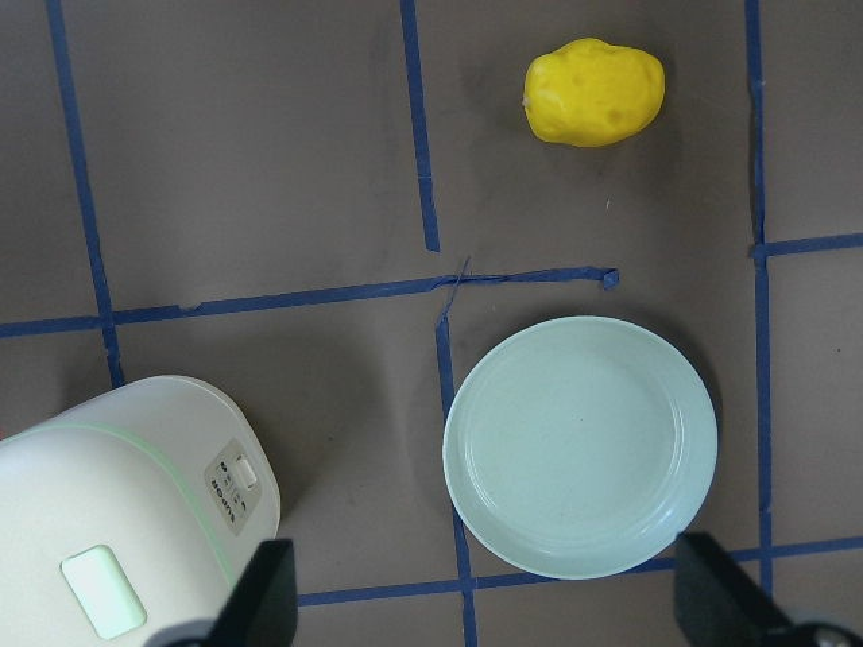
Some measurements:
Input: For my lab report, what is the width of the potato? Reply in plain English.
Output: I'd put it at 9.0 cm.
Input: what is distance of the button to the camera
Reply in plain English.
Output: I'd say 40.3 cm.
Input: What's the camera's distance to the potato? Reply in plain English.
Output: Looks like 38.5 cm.
